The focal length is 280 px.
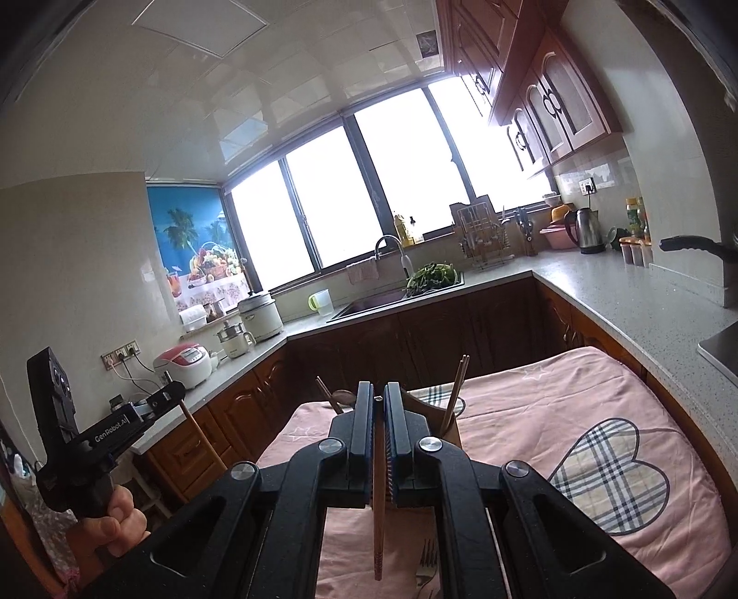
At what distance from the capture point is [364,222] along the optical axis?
2110mm

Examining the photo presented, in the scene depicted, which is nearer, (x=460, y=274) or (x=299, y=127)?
(x=460, y=274)

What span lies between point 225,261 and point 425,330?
1.817 metres

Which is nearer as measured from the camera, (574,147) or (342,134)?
(574,147)

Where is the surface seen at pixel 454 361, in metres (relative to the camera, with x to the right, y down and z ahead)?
(0.411, 0.234, 1.432)

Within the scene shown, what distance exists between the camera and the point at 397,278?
1.919 m

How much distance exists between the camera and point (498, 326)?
4.287 ft

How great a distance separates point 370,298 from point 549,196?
1.439 metres

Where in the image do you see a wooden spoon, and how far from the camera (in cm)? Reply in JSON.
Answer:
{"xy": [343, 397], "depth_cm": 37.5}

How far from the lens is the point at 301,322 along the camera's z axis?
199.5 cm

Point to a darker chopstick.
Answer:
[378,507]

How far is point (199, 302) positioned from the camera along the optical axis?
1856 mm

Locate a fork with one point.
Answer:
[426, 562]

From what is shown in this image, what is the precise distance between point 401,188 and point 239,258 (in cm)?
156.7

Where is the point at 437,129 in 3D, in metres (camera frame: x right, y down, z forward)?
(0.465, -1.386, 1.740)

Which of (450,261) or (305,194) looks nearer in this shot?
(450,261)

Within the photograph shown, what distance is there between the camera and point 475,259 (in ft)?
5.358

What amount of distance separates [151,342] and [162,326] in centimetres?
13.7

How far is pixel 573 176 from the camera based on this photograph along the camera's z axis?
4.195ft

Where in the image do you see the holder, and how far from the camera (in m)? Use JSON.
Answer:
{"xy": [449, 425], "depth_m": 0.312}

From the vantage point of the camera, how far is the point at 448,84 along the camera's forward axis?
1586 mm
